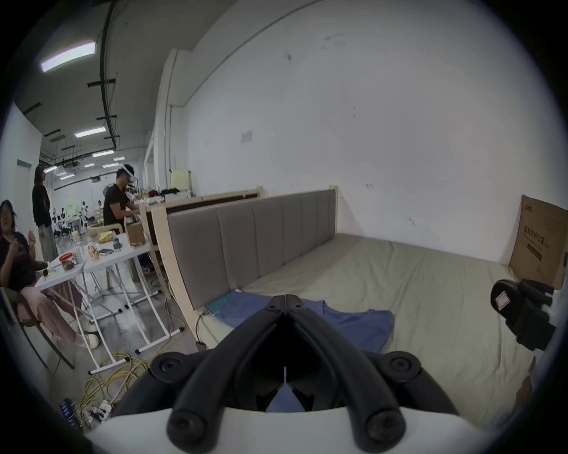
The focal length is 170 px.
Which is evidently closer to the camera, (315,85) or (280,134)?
(315,85)

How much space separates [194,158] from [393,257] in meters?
3.71

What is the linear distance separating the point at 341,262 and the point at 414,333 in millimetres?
521

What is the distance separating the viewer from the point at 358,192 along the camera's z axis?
1.16 meters

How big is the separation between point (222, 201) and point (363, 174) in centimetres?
118.1

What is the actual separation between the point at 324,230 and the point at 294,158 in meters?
0.76

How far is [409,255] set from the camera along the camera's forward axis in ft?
2.66

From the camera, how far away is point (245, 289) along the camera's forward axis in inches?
26.09

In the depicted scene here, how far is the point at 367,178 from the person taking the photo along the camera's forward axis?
1.09m

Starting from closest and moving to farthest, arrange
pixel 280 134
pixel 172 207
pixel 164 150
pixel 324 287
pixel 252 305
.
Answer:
pixel 252 305 → pixel 324 287 → pixel 172 207 → pixel 280 134 → pixel 164 150

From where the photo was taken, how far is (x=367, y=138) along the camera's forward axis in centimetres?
100.3

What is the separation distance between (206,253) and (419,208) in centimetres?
124.1

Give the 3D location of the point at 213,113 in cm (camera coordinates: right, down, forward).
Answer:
(-119.2, -193.3, 224.1)

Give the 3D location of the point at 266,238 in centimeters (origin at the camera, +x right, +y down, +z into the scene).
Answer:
(-7.9, 4.7, 73.6)

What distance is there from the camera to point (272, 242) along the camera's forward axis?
30.31 inches

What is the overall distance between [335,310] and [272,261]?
15.11 inches

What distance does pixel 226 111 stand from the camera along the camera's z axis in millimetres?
1990

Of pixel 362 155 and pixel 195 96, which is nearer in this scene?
pixel 362 155

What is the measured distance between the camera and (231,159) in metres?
2.12

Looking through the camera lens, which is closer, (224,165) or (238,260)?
(238,260)

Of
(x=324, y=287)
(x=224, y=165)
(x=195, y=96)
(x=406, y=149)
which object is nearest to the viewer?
(x=324, y=287)

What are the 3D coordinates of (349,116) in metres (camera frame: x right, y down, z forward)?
(0.492, -0.847, 1.030)

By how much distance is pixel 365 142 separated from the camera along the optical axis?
101.9 centimetres
